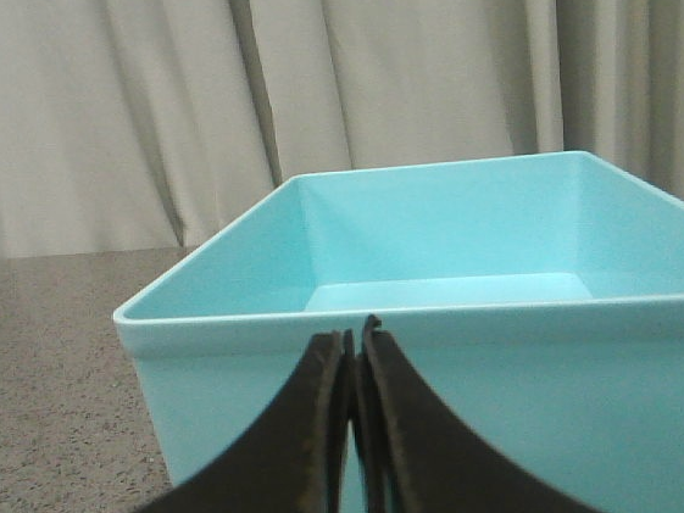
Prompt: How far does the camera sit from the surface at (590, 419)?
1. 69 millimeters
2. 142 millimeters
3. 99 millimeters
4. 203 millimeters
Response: 4

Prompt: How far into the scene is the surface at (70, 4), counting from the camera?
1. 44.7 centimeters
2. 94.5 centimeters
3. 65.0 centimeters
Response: 3

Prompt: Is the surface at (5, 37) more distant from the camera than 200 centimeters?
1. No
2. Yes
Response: 1

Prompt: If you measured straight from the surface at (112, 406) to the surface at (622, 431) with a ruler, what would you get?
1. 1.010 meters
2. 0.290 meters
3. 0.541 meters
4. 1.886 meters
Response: 2

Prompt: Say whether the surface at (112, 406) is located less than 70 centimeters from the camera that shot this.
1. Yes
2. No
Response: 1

